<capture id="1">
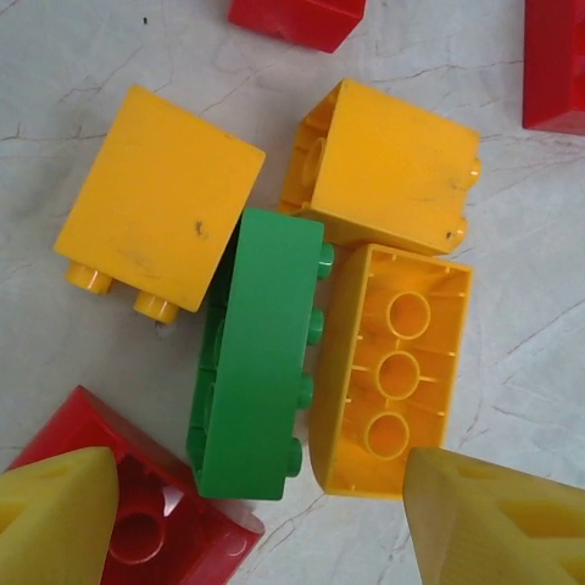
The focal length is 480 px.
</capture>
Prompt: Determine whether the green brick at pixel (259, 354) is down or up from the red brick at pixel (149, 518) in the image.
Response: up

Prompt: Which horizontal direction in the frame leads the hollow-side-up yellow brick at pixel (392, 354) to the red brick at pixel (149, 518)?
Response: left

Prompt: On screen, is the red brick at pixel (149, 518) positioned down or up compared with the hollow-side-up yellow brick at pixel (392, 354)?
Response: down

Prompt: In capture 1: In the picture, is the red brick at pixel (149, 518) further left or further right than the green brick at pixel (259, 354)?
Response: left

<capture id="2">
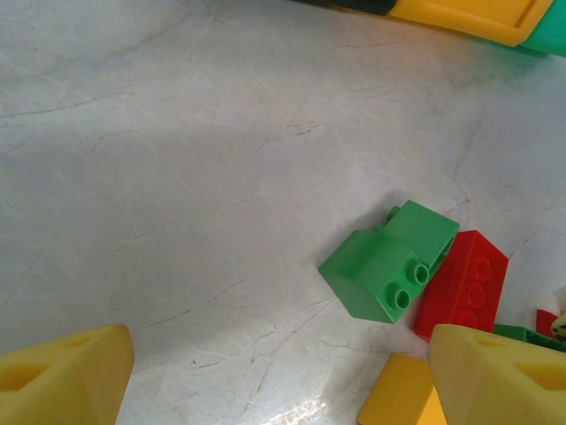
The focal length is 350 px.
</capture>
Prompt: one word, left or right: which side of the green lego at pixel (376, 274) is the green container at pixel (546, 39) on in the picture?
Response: right

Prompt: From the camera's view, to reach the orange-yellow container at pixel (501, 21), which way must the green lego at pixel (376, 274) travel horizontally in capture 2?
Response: right

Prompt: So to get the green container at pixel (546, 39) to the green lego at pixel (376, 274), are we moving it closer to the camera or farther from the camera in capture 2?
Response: closer

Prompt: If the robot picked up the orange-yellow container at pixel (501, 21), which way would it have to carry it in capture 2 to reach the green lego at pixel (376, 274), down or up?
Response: down

